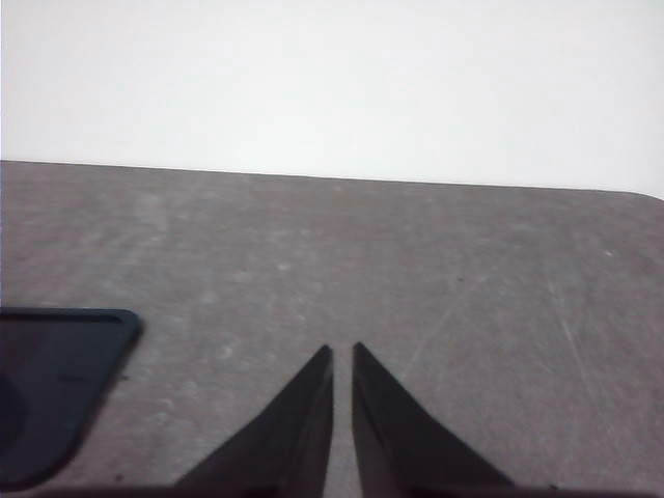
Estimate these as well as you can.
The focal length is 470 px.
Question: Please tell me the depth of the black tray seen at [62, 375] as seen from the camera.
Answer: approx. 340 mm

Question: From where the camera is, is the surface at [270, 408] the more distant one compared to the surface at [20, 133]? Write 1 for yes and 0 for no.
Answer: 0

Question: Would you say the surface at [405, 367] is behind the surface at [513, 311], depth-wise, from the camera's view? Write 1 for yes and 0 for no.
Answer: 0

